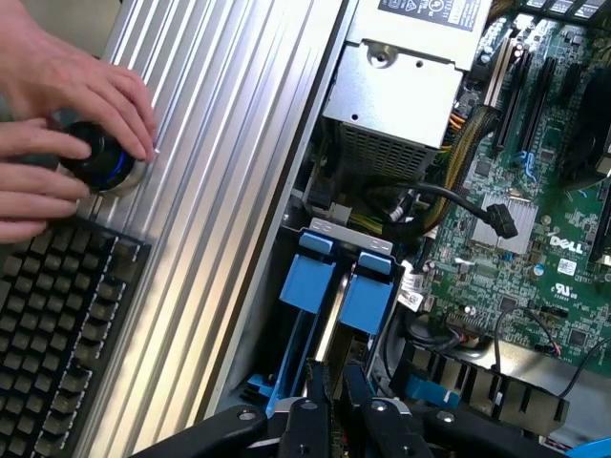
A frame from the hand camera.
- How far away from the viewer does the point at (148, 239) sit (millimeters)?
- Maybe 380 mm.
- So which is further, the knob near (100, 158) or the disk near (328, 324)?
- The knob.
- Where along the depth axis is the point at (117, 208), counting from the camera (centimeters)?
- Its depth is about 38.7 cm.
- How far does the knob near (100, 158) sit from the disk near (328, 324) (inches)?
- Close to 10.8 in.
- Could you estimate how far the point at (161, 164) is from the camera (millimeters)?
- 388 mm or so.
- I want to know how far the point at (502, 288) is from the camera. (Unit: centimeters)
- Approximately 31.7 cm.
